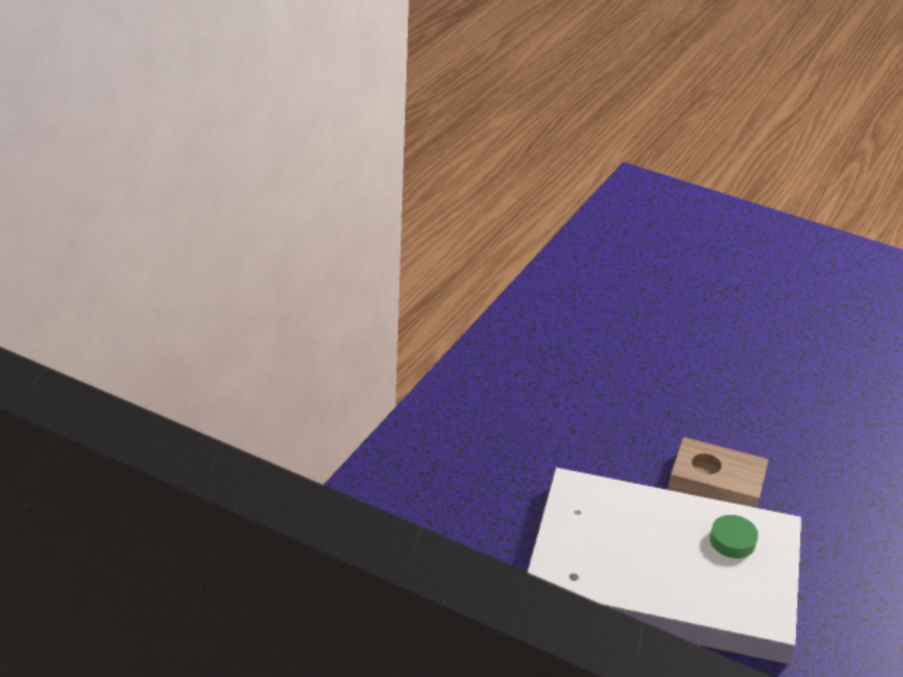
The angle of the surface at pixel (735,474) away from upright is 90°.
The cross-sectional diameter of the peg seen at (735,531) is 3 centimetres.
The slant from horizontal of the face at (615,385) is 0°.
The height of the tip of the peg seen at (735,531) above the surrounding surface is 1 centimetre.
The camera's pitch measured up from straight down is 53°.
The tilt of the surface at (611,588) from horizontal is 0°.
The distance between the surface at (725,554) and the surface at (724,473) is 9 centimetres.
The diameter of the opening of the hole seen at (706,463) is 2 centimetres.
